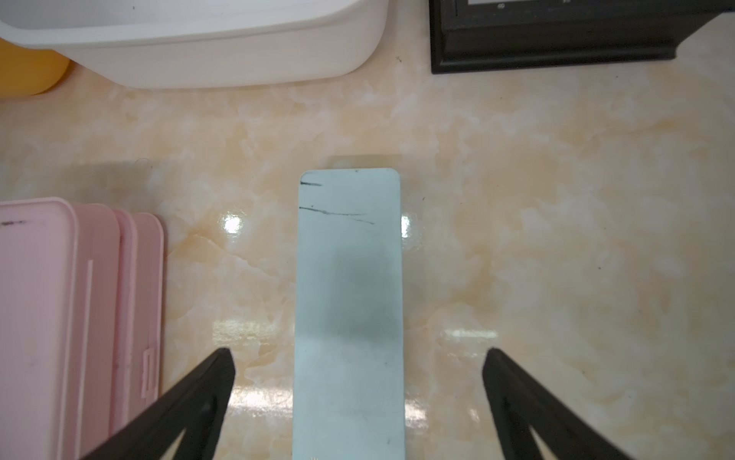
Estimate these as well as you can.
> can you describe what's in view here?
a long pale blue case-like object with a few dark marks lies on a shiny, beige marbled surface. around it are a pink container on the left, part of a white tub and something orange-yellow at the top left, and a black object at the top right. two dark, blurry gripper fingers reach in from the bottom.
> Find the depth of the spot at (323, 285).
15.7 centimetres
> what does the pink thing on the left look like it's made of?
plastic, by the look of it
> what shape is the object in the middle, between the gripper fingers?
a long rectangle with rounded corners
